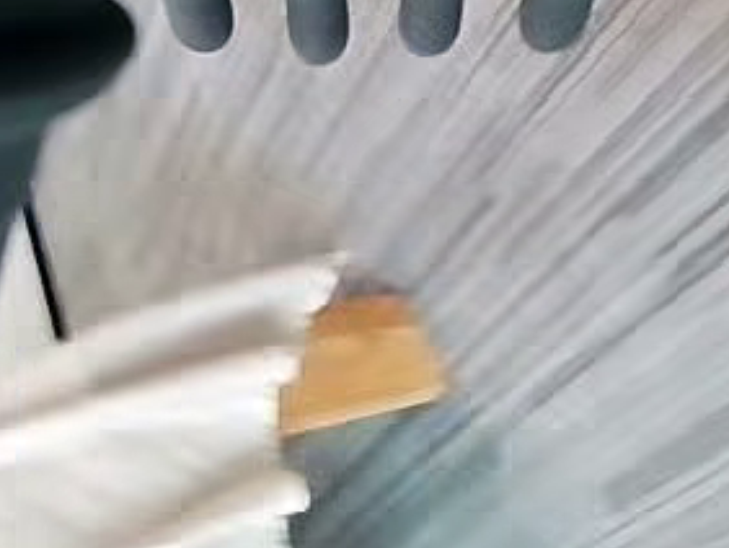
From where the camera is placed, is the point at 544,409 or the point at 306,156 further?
the point at 306,156

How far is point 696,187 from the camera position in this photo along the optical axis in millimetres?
718

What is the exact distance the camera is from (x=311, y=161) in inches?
48.32

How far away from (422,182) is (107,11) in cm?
92.3

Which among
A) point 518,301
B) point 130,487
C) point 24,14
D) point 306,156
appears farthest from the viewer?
point 306,156

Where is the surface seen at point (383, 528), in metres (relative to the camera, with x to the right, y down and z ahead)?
(0.024, 0.340, 1.159)

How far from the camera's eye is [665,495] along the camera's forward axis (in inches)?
31.78

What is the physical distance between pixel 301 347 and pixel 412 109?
331 millimetres

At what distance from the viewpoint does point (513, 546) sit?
3.204 ft

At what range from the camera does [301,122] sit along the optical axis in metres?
1.230

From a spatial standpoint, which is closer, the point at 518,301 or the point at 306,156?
the point at 518,301

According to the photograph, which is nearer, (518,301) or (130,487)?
(130,487)

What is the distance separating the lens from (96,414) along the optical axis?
77.1 centimetres

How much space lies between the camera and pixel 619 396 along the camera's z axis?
0.823m

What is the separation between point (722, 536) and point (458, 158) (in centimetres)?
44.0

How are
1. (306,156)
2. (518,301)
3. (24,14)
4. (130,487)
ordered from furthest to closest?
(306,156) → (518,301) → (130,487) → (24,14)

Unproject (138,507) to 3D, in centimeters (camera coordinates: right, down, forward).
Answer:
(-20.6, 21.0, 75.9)

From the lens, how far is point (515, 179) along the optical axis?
867 mm

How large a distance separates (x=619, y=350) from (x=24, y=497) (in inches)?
22.23

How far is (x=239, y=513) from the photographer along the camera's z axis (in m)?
0.777

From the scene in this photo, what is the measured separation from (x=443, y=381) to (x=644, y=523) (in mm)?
272

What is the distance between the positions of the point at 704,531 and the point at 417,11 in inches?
28.31

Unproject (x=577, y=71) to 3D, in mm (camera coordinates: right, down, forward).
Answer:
(206, -198, 787)
